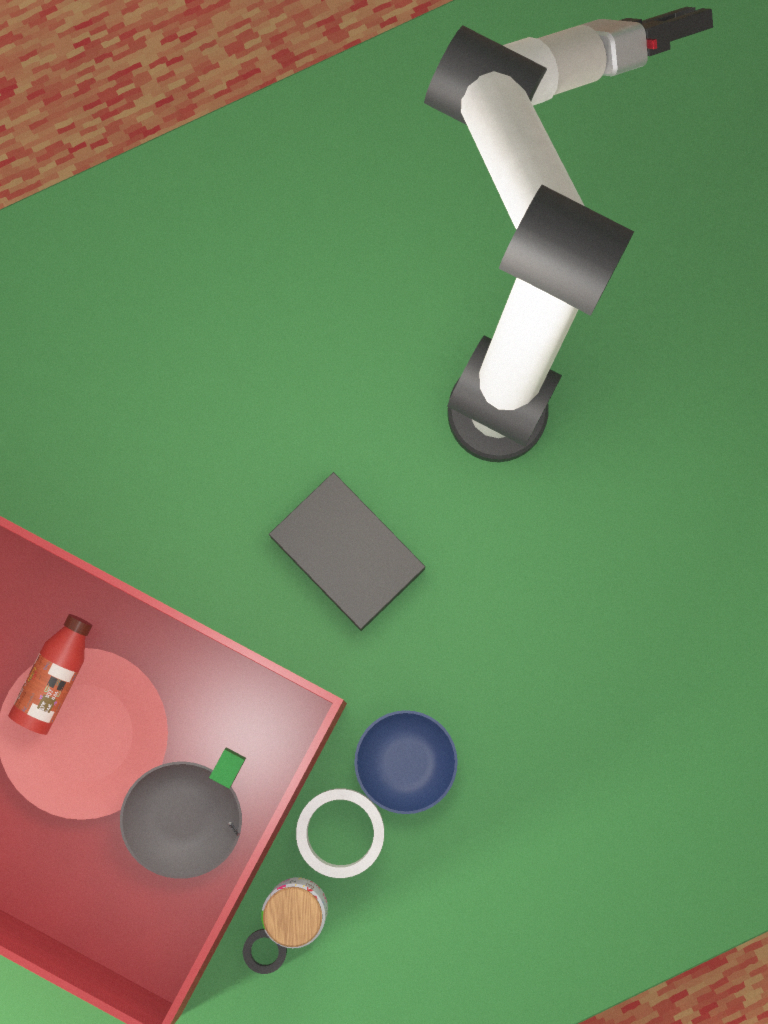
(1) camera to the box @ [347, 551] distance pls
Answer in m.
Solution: 2.48 m
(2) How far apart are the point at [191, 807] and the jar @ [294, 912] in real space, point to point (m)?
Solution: 0.20 m
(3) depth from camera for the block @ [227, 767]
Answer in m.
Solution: 2.42 m
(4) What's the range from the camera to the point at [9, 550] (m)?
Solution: 2.52 m
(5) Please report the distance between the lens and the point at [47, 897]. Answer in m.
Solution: 2.48 m
